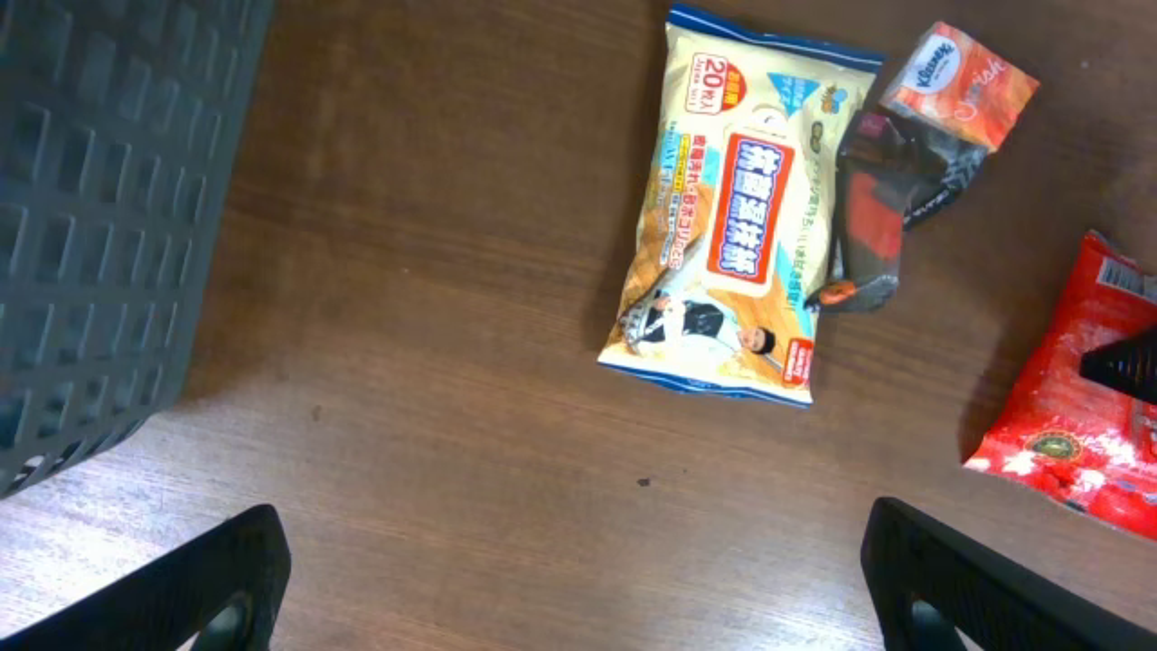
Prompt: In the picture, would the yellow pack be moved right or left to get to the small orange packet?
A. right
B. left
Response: A

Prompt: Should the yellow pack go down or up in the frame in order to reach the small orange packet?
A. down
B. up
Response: B

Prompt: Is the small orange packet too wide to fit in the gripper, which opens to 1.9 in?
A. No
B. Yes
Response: B

